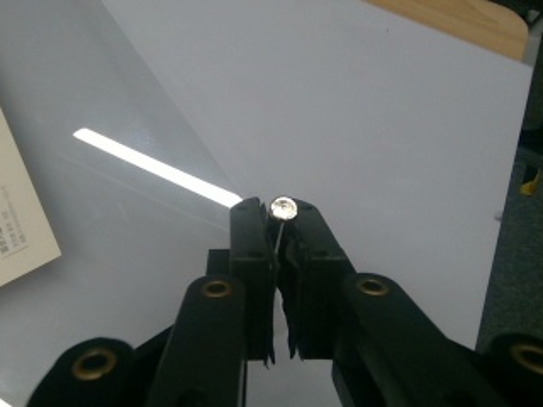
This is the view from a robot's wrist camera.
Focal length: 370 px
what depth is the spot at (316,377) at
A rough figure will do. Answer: Approximately 144 millimetres
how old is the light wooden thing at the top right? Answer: can't tell from the photo
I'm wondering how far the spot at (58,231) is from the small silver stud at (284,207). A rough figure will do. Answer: Approximately 108 millimetres
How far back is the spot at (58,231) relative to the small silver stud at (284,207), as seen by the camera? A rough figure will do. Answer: Approximately 50 millimetres
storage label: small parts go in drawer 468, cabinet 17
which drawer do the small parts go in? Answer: drawer 468
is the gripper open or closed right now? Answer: the gripper is closed, with a small shiny round piece held at its tips.
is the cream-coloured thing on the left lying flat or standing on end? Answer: lying flat
